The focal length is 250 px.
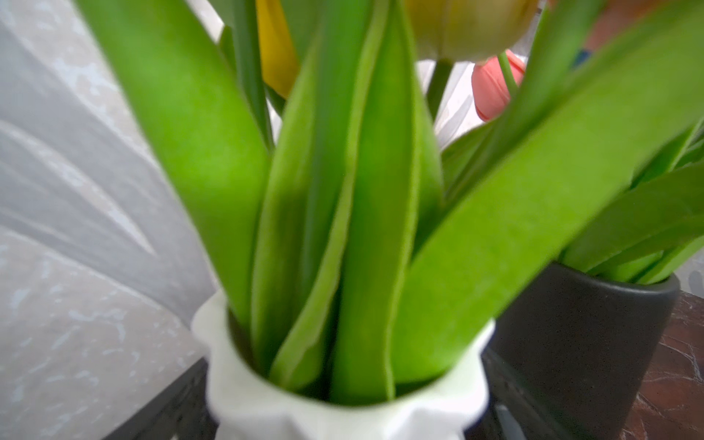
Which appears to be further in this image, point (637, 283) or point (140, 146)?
point (140, 146)

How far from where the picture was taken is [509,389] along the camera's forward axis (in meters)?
0.072

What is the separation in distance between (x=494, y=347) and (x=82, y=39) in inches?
11.17

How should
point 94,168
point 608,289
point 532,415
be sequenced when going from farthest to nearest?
1. point 94,168
2. point 608,289
3. point 532,415

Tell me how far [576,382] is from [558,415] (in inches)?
4.32

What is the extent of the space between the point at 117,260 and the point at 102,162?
5.8 cm

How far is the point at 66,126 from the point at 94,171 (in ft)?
0.075

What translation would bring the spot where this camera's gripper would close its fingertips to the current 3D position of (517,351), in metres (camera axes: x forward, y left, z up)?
(0.056, -0.102, -0.024)

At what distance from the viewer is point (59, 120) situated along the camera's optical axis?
0.420 feet

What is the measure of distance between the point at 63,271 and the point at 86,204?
41 millimetres

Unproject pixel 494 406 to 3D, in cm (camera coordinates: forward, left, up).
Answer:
(7.7, -4.5, -5.5)

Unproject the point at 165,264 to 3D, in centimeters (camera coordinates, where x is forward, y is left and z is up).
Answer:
(17.2, 13.0, -3.0)

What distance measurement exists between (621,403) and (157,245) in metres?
0.294

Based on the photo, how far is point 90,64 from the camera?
0.418 feet

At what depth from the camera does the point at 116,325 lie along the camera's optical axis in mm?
169

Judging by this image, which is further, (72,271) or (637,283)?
(72,271)

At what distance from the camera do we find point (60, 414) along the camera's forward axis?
0.168m

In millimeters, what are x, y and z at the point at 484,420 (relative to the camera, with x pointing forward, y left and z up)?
(73, -40, -56)

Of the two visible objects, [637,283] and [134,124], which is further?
[134,124]

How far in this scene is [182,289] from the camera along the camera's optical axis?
0.182 metres

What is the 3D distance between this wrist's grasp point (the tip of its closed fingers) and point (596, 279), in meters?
0.128

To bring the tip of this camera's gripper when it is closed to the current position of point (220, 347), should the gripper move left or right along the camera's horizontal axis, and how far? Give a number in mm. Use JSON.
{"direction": "left", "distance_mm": 28}

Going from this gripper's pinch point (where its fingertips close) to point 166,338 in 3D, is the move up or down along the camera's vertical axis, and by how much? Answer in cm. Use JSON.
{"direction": "down", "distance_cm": 3.4}

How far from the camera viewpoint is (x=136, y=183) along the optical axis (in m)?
0.151

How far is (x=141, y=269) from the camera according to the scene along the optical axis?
0.166 m

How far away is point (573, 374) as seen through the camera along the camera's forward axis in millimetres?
134

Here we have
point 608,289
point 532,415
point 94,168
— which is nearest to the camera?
point 532,415
